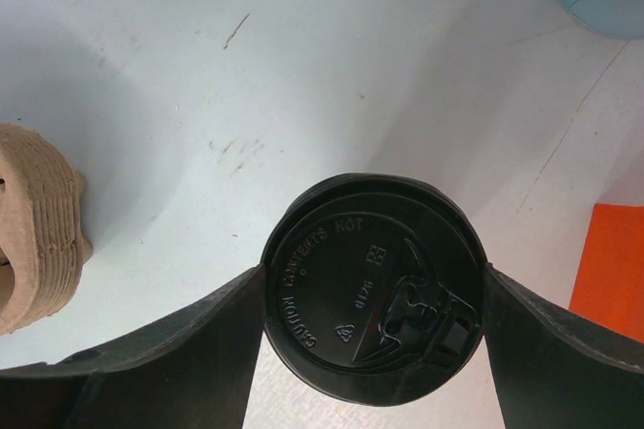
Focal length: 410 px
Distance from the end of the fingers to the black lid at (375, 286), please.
Roughly 0.5 cm.
